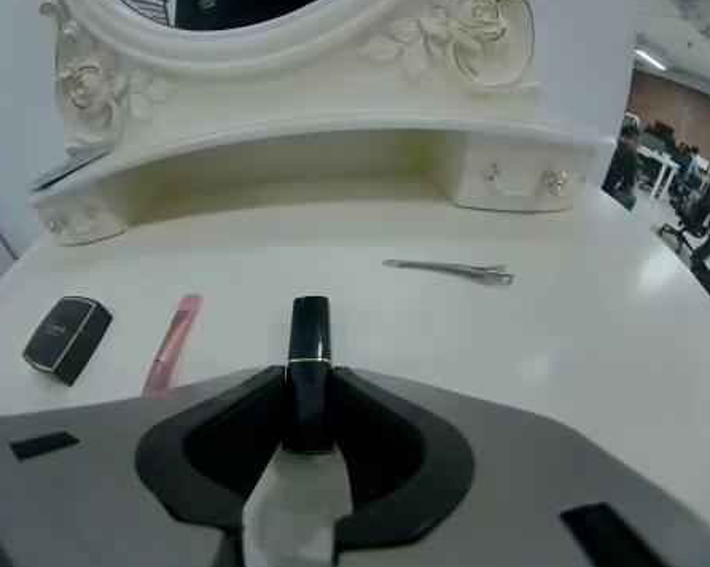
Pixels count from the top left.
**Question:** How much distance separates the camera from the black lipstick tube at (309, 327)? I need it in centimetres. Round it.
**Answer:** 12 centimetres.

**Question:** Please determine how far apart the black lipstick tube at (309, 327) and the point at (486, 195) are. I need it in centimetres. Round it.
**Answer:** 20 centimetres.

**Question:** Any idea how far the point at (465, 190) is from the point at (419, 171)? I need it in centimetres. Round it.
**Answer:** 9 centimetres.

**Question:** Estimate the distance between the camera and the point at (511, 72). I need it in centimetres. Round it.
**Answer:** 21 centimetres.

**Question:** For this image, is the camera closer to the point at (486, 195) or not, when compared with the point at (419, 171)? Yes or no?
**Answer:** Yes.

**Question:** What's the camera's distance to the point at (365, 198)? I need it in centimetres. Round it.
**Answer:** 25 centimetres.

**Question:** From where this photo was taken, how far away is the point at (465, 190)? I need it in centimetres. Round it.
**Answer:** 21 centimetres.

